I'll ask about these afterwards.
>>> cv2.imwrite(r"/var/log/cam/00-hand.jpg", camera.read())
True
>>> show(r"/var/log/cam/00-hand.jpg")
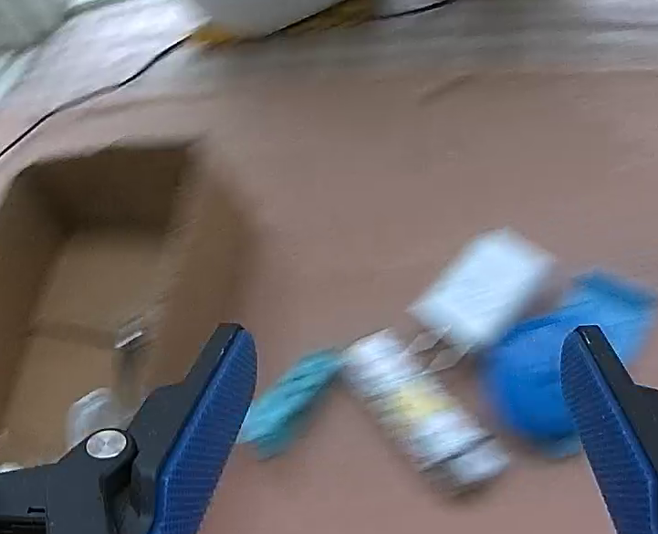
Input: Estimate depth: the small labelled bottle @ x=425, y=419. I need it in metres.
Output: 0.225
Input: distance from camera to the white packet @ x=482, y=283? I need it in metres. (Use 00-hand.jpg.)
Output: 0.231
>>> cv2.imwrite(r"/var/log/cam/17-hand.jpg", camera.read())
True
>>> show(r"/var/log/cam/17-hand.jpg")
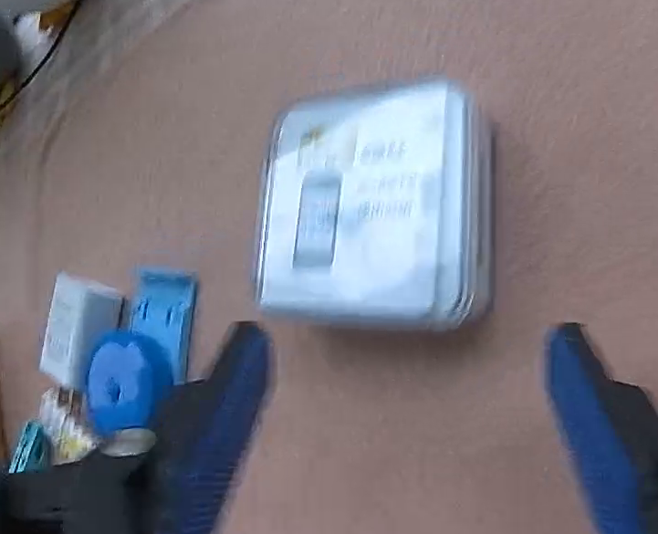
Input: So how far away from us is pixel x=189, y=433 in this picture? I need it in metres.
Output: 0.084
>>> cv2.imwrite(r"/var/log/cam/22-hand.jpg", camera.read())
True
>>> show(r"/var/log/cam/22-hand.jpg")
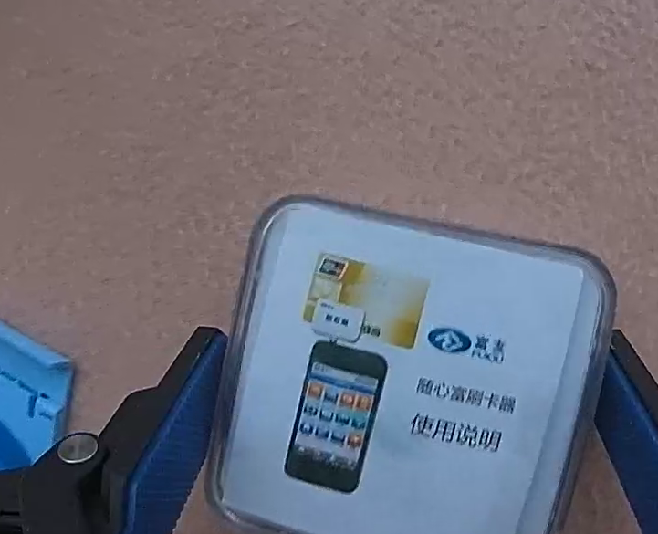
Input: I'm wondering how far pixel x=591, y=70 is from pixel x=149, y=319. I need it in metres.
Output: 0.126
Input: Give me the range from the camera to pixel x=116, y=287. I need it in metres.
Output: 0.140
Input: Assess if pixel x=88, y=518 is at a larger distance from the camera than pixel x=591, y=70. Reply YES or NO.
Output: NO
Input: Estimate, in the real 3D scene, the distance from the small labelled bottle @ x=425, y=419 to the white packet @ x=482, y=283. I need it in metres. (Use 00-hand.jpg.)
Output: 0.062
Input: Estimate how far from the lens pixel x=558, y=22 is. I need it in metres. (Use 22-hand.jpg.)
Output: 0.121
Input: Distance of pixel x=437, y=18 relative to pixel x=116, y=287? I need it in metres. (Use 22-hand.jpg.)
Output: 0.107
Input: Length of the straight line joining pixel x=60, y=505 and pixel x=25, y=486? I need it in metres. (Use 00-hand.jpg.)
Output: 0.015
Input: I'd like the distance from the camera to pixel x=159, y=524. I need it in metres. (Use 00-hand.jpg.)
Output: 0.071
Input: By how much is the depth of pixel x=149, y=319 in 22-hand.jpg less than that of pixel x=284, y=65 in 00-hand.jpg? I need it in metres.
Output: 0.251
